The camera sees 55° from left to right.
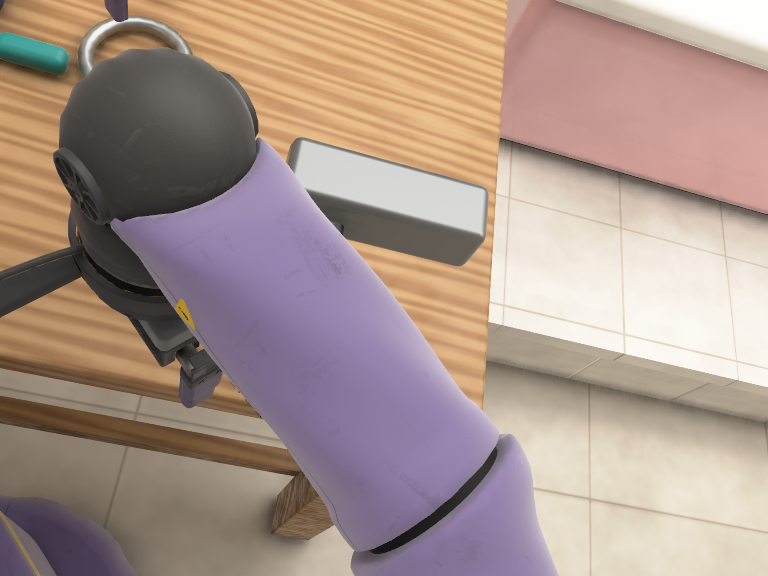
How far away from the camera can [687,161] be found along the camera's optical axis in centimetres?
148.8

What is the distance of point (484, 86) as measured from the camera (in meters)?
0.799

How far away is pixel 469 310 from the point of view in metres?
0.678

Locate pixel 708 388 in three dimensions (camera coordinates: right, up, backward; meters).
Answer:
(0.683, -0.212, -1.546)

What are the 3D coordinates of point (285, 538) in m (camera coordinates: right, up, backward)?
(-0.174, -0.442, -1.297)

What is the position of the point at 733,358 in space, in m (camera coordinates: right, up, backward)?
(0.693, -0.140, -1.457)

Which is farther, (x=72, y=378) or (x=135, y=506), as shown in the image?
(x=135, y=506)

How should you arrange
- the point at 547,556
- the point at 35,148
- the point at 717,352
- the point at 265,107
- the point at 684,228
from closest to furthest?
1. the point at 547,556
2. the point at 35,148
3. the point at 265,107
4. the point at 717,352
5. the point at 684,228

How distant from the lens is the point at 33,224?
1.961 ft

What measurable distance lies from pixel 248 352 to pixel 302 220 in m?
0.045

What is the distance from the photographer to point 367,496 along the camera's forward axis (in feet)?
0.728

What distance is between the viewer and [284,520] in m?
1.157

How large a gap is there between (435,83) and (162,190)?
598 mm

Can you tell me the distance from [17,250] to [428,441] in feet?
1.576

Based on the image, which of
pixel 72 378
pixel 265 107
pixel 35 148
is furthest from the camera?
pixel 265 107

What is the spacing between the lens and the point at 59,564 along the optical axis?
101.2 cm

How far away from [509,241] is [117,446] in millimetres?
810

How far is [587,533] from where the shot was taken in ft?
4.780

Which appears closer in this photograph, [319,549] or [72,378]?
[72,378]

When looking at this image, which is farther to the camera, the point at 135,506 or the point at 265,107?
the point at 135,506

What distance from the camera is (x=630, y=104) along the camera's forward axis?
136.3 centimetres

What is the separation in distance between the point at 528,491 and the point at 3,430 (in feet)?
4.056

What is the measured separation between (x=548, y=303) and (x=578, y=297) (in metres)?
0.069
